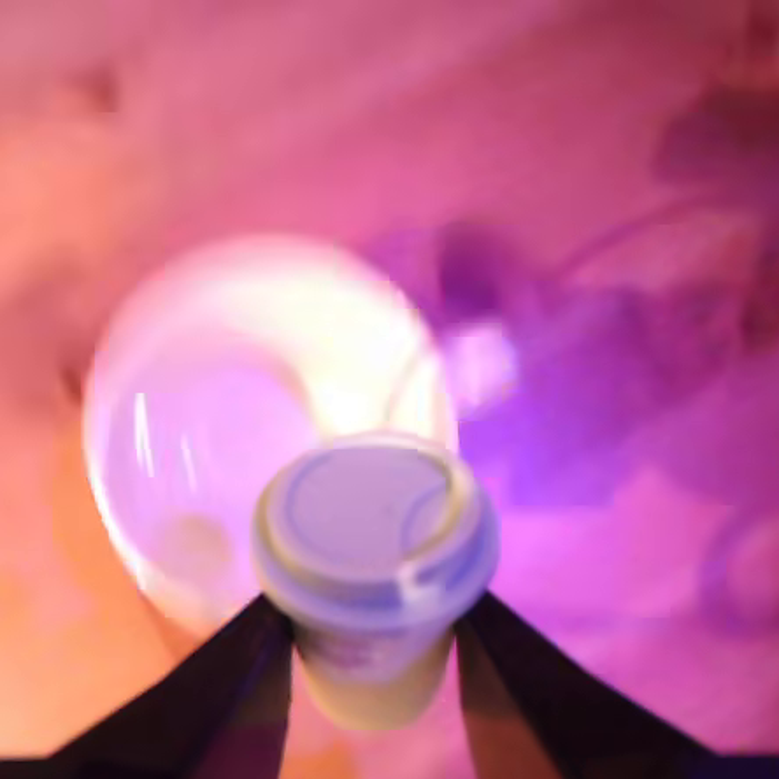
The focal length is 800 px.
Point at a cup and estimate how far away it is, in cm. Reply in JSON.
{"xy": [374, 536], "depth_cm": 9.9}
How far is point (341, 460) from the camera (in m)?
0.11
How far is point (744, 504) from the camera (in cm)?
26.2
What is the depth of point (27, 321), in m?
0.25
